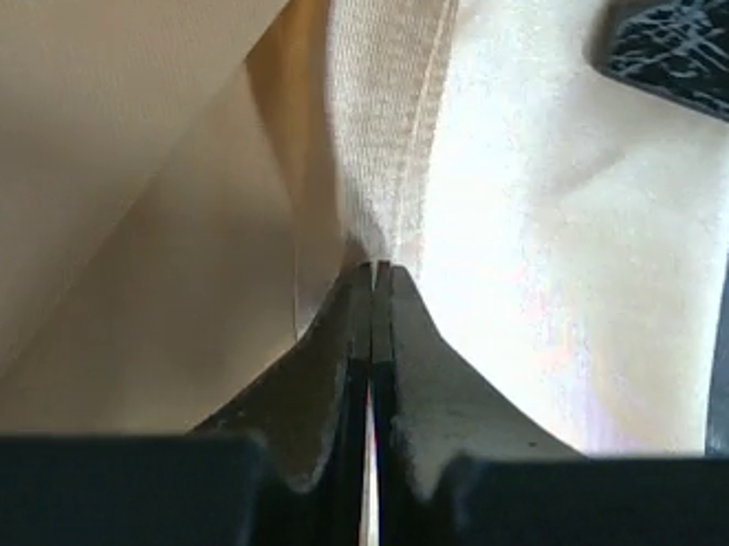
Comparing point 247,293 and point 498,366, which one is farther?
point 498,366

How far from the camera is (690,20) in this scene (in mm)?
146

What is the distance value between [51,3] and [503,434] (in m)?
0.073

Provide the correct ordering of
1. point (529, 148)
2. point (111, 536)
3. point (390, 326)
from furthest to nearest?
1. point (529, 148)
2. point (390, 326)
3. point (111, 536)

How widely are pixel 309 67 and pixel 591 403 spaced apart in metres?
0.117

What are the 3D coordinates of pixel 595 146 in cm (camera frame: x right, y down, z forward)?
(4.7, -2.6, 17.1)

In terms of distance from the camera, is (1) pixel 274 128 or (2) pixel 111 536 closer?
(2) pixel 111 536

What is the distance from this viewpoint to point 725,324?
11.34 inches

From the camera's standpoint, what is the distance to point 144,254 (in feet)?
0.408

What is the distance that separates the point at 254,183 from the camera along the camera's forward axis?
0.129 m

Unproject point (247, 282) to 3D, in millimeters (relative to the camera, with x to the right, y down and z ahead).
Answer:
(-18, 1, 135)

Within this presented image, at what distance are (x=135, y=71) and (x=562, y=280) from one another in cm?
10.5

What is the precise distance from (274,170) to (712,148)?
11.0cm

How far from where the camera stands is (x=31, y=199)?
0.363 feet

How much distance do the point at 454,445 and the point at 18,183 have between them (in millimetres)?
65

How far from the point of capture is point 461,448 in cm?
7.8

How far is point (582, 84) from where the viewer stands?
0.536ft

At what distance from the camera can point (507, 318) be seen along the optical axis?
0.181 meters

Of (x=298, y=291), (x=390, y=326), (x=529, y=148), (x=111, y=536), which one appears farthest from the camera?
(x=529, y=148)

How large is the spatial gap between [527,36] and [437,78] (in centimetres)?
2.7

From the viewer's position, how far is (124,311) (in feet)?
0.415

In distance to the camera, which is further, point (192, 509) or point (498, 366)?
point (498, 366)

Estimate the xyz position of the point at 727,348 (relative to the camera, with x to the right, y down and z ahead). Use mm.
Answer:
(124, 26, 296)
